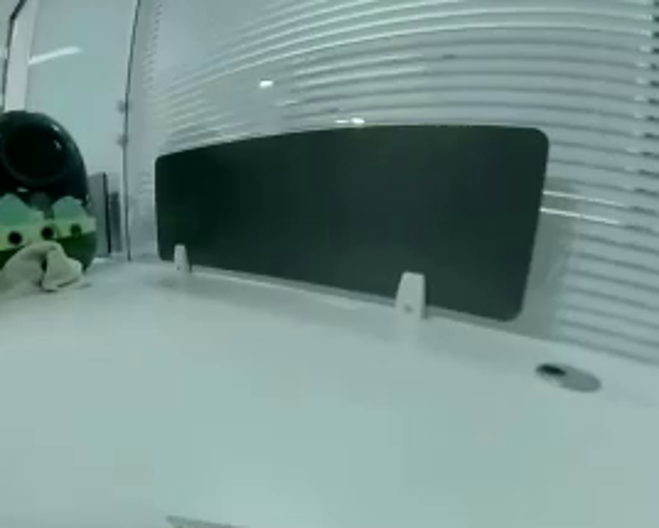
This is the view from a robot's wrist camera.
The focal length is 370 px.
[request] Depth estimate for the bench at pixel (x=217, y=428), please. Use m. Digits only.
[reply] 0.236
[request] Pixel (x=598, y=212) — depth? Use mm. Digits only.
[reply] 407
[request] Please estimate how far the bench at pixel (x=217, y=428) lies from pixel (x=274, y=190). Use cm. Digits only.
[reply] 45.6
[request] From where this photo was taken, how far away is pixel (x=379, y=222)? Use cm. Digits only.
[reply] 52.8
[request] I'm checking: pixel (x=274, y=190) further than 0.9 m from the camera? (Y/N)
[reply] N
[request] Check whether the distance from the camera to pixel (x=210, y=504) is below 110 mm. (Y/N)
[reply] N
